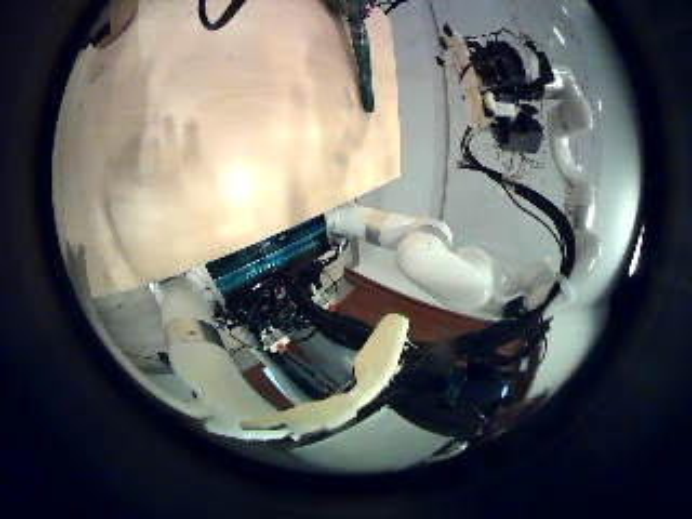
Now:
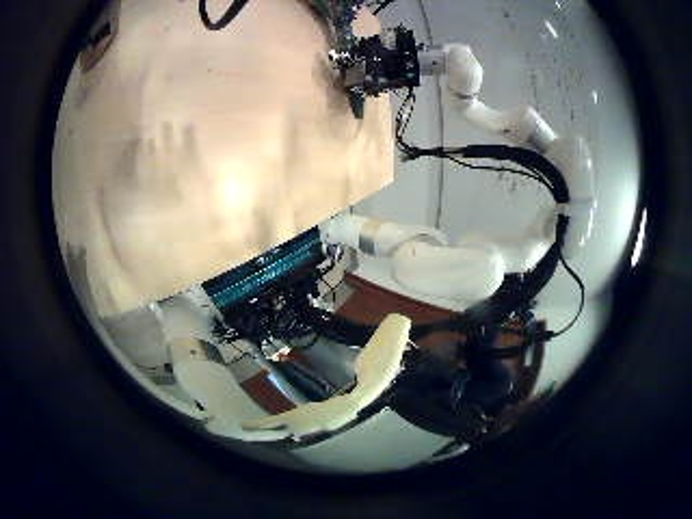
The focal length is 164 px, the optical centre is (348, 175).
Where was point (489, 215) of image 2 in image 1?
[492, 216]
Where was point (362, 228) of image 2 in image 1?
[368, 218]
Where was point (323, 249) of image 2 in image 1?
[327, 238]
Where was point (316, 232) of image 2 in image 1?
[322, 221]
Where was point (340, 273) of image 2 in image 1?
[341, 268]
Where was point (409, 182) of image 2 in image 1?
[415, 177]
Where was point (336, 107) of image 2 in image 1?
[345, 101]
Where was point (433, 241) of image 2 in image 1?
[438, 232]
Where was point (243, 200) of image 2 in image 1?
[253, 183]
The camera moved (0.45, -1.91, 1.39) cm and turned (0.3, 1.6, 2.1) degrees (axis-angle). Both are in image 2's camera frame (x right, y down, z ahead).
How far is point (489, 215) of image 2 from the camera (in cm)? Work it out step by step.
Same point in image 1: (492, 216)
Lens distortion: too large to triangulate
Estimated depth ≈ 81.2 cm
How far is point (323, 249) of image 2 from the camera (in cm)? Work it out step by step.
Same point in image 1: (327, 238)
Lens distortion: small
Without the rotation = (327, 238) rotated by (-0.3, -1.6, -2.1) degrees = (325, 240)
Parallax in y = 240 - 249 = -9 px, too small to triangulate
Estimated depth ≈ 45.8 cm
